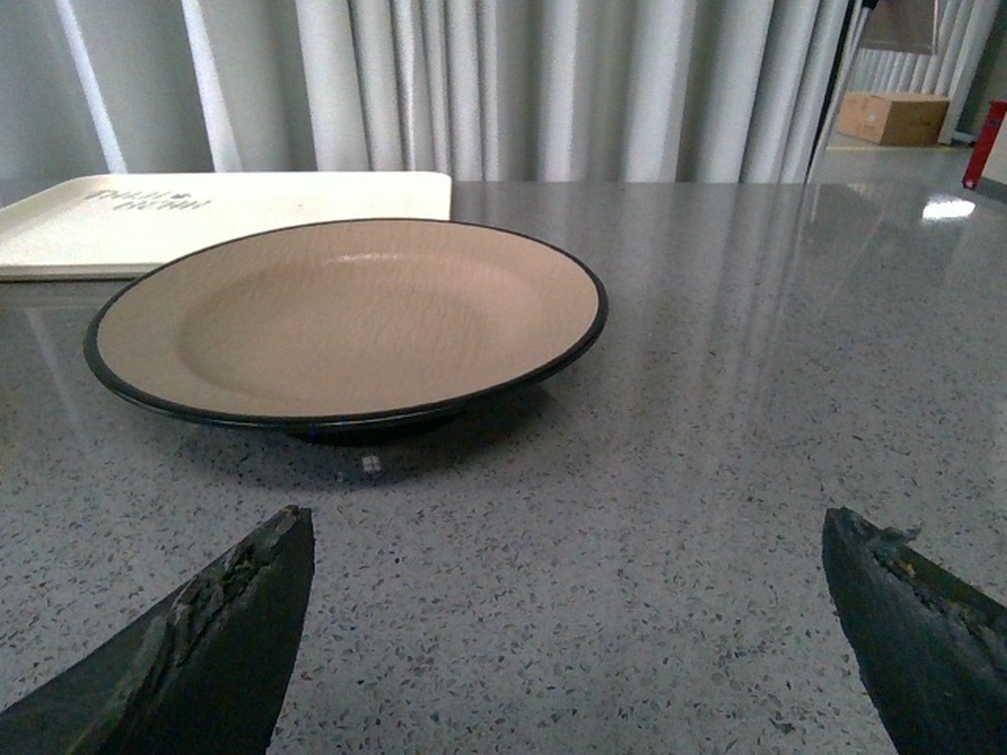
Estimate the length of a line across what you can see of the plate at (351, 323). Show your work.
Actual size ~ 20.9 cm
Edges: (88, 332), (605, 318)
Apparent size = sqrt((605 - 88)**2 + (332 - 318)**2) = 517 px
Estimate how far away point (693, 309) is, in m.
0.399
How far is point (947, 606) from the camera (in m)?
0.074
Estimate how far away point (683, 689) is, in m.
0.171
